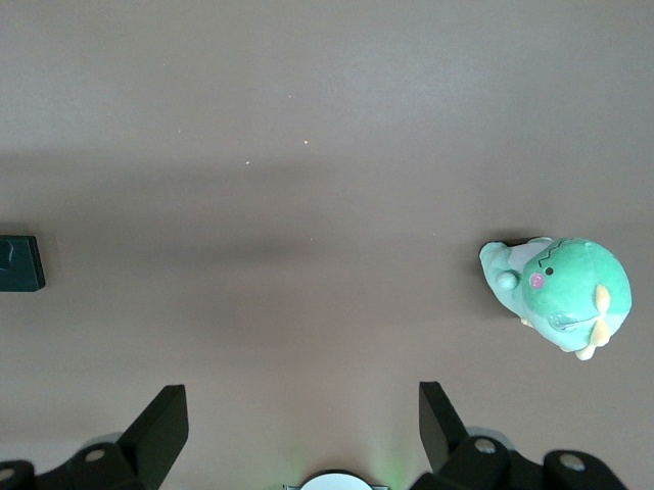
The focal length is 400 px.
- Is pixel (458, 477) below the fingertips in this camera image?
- Yes
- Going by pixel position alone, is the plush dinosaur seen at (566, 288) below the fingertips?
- No
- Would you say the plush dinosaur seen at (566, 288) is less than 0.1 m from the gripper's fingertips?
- No
